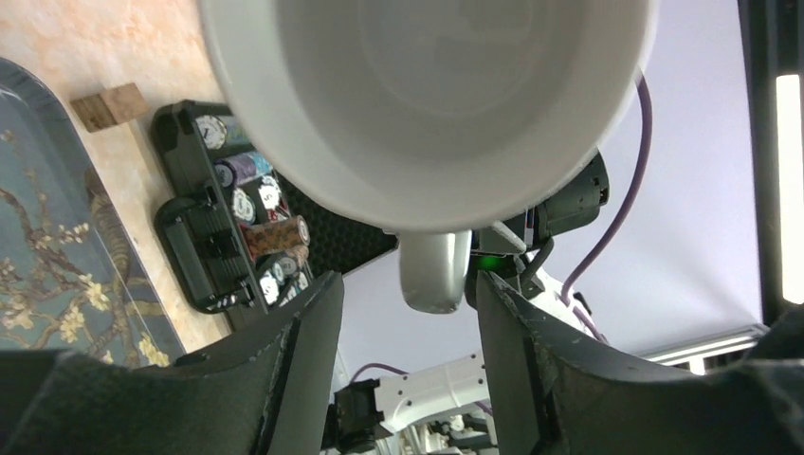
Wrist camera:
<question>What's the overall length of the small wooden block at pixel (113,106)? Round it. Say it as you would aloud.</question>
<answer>six centimetres</answer>
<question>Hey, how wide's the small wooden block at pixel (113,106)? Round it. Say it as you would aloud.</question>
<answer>three centimetres</answer>
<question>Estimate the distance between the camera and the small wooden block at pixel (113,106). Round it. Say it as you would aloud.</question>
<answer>thirty-seven centimetres</answer>
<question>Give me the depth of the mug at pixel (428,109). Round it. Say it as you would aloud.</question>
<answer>thirteen centimetres</answer>
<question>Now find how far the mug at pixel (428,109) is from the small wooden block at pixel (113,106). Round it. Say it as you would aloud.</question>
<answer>thirty-seven centimetres</answer>
